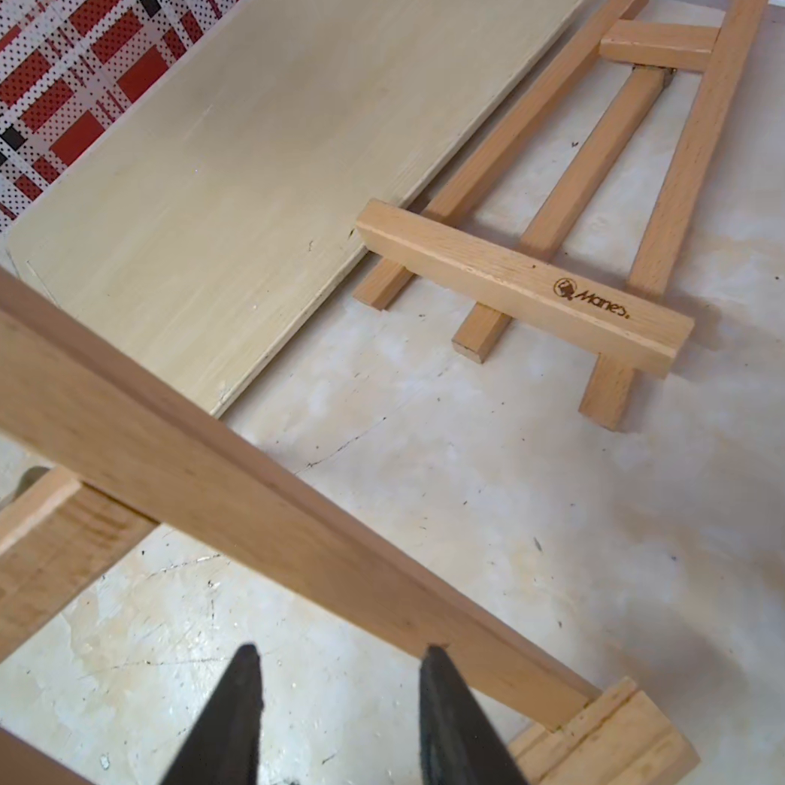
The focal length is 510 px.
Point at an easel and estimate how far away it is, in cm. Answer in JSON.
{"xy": [622, 325], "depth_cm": 23.7}
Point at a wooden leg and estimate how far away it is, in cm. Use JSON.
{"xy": [40, 378], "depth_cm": 7.9}
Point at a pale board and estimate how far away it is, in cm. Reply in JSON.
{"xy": [191, 240], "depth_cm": 43.8}
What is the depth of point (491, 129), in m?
0.372
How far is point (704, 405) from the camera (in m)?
0.254
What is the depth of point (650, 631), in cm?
22.5
